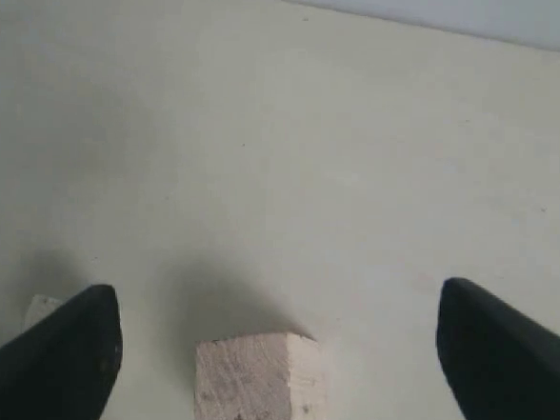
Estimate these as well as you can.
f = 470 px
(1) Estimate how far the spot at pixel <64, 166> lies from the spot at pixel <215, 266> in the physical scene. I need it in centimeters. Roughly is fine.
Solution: They're about 20 cm apart.
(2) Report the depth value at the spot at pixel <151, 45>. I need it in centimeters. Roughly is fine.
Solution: About 44 cm.
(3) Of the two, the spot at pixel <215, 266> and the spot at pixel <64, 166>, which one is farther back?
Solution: The spot at pixel <64, 166>, I'd say.
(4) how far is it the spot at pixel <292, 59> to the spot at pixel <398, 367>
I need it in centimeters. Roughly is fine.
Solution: Roughly 24 cm.
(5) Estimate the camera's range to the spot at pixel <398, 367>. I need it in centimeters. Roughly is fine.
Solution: Around 25 cm.
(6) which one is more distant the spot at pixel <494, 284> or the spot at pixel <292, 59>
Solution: The spot at pixel <292, 59> is deeper.
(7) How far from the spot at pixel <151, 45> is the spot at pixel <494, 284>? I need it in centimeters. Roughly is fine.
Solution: About 36 cm apart.
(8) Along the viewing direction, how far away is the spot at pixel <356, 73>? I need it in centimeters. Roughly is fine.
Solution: It's roughly 34 cm from the lens.
